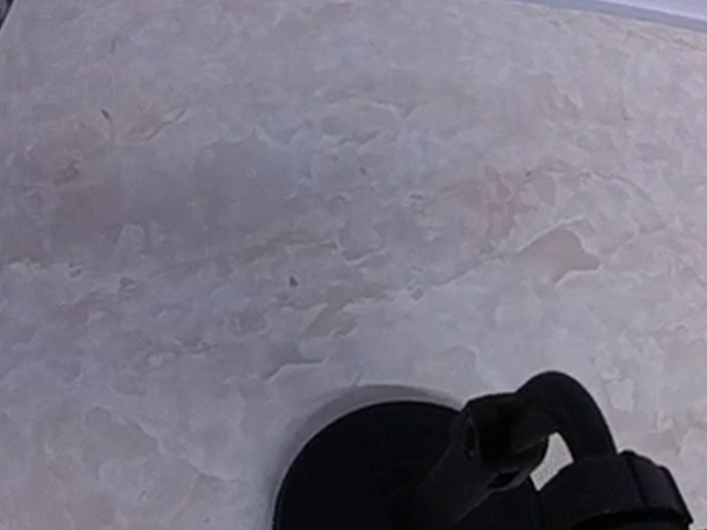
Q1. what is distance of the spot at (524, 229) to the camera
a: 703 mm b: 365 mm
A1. b

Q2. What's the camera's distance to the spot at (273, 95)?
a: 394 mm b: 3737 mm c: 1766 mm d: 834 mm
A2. a

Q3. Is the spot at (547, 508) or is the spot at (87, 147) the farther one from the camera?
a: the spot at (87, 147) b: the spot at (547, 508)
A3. a

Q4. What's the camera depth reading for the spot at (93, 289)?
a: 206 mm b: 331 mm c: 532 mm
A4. b

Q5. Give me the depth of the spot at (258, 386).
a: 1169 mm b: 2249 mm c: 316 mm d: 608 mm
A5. c

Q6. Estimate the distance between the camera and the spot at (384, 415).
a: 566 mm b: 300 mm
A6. b

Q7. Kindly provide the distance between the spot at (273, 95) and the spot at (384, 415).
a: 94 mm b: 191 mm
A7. b

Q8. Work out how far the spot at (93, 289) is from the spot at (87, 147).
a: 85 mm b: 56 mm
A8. a

